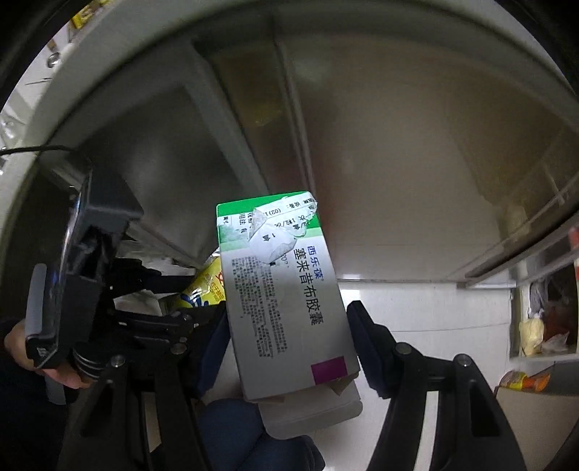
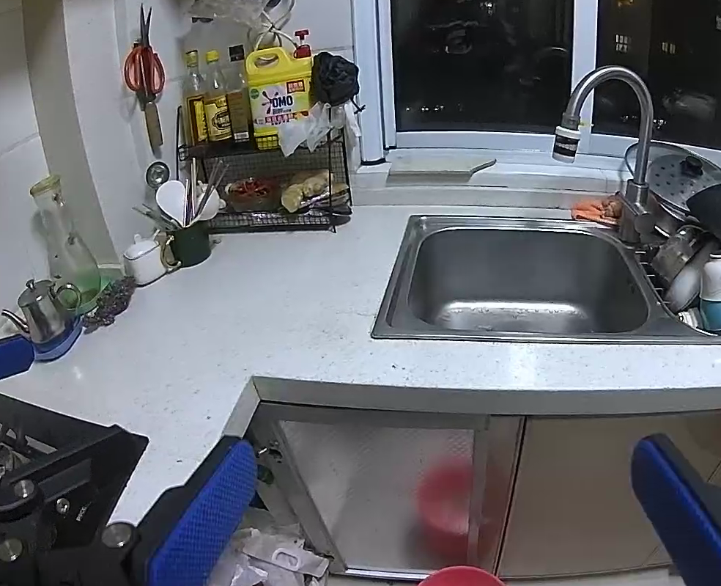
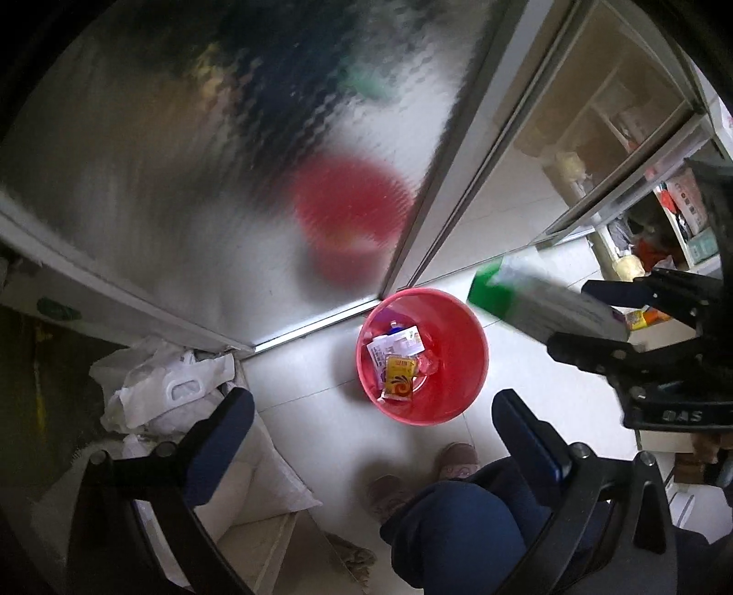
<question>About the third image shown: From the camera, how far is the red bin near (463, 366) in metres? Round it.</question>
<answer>roughly 0.46 m</answer>
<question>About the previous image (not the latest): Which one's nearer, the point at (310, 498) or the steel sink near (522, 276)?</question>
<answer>the point at (310, 498)</answer>
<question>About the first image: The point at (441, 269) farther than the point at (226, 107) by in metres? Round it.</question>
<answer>roughly 0.33 m</answer>
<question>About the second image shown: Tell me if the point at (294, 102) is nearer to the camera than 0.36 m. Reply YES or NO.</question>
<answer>NO</answer>
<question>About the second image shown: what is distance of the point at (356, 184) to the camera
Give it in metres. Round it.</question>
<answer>roughly 0.96 m</answer>
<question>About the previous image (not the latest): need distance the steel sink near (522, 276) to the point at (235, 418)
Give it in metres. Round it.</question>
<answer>roughly 0.62 m</answer>
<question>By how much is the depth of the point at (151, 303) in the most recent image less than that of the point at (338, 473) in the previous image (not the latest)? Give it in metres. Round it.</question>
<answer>0.46 m</answer>
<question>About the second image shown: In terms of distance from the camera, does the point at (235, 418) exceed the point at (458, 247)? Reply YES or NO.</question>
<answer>NO</answer>
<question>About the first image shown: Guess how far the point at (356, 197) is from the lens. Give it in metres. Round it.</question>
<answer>roughly 0.24 m</answer>
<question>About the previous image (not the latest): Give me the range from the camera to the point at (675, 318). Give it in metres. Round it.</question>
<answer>roughly 0.53 m</answer>
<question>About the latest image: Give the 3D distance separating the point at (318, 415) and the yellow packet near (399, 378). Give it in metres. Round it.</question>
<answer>roughly 0.19 m</answer>
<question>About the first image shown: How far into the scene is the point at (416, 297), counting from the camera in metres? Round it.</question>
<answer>roughly 0.60 m</answer>
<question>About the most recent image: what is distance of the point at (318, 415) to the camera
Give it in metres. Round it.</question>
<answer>roughly 0.56 m</answer>
